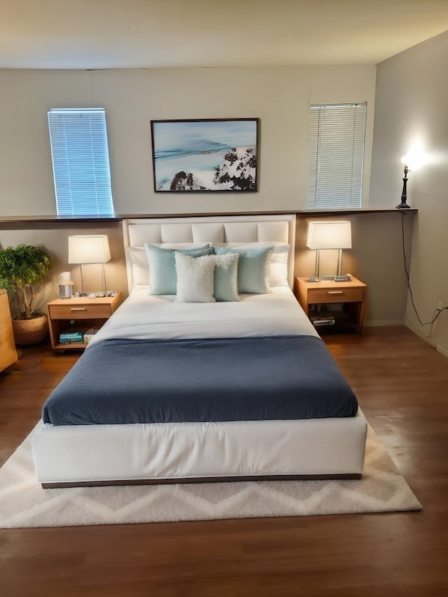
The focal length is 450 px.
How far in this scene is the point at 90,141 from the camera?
17.6ft

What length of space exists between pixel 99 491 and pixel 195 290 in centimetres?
161

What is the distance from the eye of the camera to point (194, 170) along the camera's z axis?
5425 mm

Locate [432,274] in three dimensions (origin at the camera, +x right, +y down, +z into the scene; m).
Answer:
(1.84, -0.21, 3.96)

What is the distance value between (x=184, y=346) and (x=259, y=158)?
3.39 m

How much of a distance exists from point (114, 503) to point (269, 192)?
4212mm

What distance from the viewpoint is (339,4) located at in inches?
119

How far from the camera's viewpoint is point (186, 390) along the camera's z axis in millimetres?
2238

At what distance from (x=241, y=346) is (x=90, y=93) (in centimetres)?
399

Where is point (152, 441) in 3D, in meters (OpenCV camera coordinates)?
(-0.35, 0.71, 2.22)

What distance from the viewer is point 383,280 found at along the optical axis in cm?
441

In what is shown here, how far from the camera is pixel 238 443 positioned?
7.33 feet

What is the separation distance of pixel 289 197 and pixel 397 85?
1.65 m

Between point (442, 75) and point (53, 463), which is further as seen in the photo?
point (442, 75)

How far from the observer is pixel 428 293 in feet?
13.2

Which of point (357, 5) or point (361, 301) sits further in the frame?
point (361, 301)

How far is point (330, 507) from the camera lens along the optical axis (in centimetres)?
213

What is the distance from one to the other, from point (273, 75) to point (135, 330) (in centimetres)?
375

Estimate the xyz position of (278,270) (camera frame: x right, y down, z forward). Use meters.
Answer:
(0.48, -0.24, 3.91)

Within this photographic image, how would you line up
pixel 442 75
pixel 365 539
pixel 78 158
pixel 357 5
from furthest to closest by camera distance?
pixel 78 158 > pixel 442 75 > pixel 357 5 > pixel 365 539

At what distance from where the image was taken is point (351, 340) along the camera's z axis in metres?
4.14

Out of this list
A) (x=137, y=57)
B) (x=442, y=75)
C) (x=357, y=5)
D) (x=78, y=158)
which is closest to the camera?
(x=357, y=5)

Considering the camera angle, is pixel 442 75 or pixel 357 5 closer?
pixel 357 5
